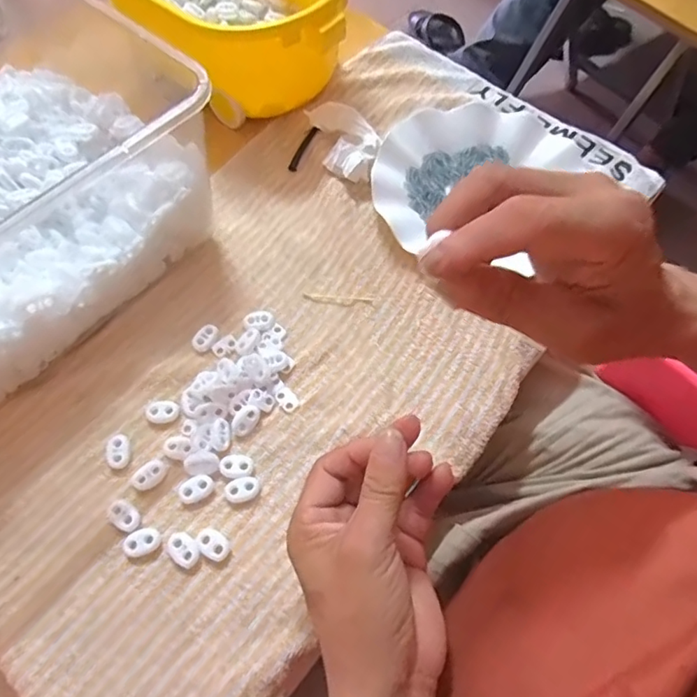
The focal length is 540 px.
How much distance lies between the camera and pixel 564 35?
109.3 centimetres

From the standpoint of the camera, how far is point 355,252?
0.435 meters

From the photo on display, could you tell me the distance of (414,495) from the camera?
0.315m

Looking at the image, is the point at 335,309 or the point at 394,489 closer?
the point at 394,489

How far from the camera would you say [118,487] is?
0.355 meters

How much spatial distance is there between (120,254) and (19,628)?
235mm

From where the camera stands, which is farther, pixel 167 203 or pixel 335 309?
pixel 335 309

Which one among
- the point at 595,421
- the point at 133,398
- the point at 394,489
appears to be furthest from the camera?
the point at 595,421

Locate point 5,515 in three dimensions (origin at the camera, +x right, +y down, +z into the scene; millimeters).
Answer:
(-219, 107, 347)

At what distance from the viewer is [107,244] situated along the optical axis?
36.9cm

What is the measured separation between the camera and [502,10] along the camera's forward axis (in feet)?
3.485

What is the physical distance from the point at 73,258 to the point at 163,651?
0.256 metres

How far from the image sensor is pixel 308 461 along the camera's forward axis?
0.364 metres

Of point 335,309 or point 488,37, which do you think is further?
point 488,37

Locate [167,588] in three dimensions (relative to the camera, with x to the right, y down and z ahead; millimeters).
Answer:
(-110, 146, 331)

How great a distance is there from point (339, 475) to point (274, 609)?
0.320 feet

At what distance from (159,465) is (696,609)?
31.0 centimetres

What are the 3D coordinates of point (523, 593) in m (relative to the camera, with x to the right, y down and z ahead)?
(0.096, 0.134, 0.295)

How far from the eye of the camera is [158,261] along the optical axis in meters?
0.395

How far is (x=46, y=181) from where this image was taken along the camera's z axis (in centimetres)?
39.6

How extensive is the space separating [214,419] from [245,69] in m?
0.293

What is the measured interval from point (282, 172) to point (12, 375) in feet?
0.874

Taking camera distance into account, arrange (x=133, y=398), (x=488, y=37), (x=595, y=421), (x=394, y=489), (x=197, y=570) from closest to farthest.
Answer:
(x=394, y=489) < (x=197, y=570) < (x=133, y=398) < (x=595, y=421) < (x=488, y=37)
